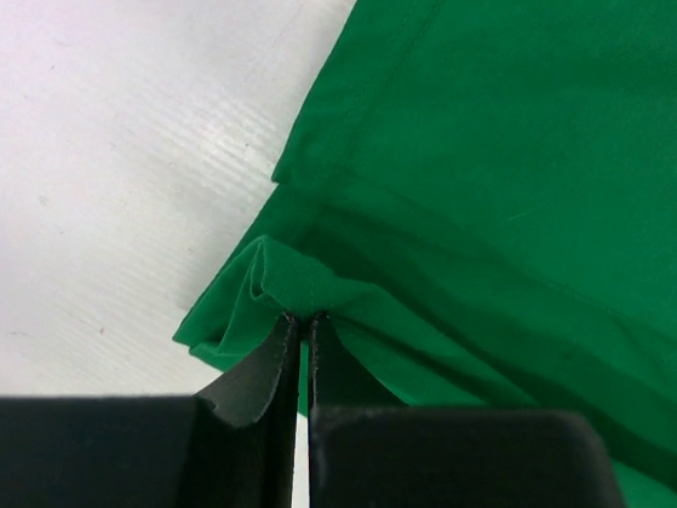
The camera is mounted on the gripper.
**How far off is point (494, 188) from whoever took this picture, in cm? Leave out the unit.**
15.8

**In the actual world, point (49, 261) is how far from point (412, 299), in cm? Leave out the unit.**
15.3

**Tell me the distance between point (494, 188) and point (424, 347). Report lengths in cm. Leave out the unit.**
6.4

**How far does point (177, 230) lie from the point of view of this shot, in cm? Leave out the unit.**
18.3

